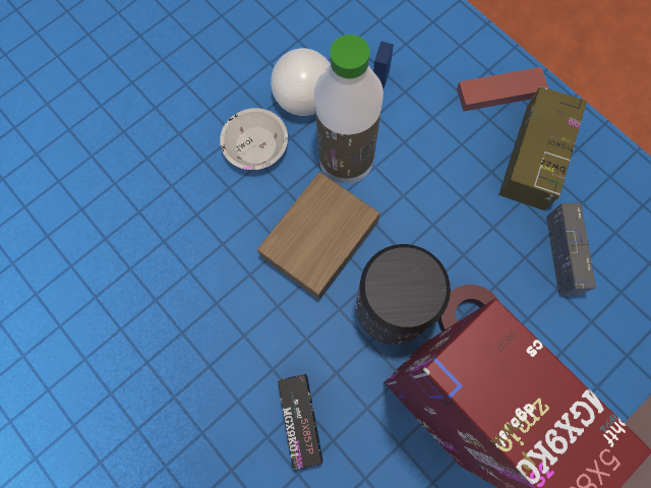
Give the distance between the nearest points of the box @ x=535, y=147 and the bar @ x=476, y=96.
8 mm
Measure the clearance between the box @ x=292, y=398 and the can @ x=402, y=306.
71 mm
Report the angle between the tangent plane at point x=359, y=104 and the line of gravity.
24°
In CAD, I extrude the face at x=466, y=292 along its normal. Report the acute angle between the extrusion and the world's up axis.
0°
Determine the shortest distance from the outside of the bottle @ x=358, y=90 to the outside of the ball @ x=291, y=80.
22 mm
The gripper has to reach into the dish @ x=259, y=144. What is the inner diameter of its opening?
64 mm
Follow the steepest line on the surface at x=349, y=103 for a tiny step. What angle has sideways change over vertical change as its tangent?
24°
